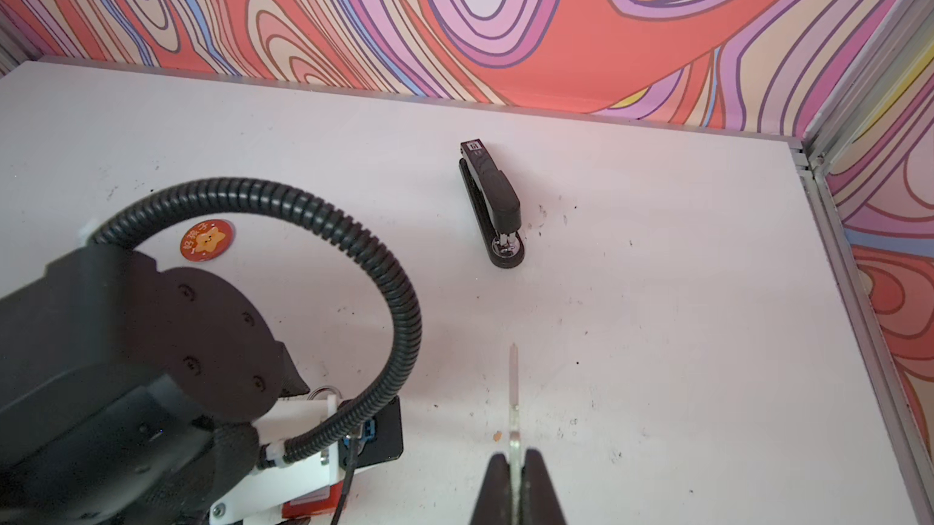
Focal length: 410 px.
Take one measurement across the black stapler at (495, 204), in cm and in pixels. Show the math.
True size ≈ 14.6 cm
Endpoints: (474, 140), (516, 265)
Size in pixels = √((516 − 474)² + (265 − 140)²) = 132 px
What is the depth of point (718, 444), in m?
0.329
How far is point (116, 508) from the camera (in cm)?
13.3
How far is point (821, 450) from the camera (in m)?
0.326
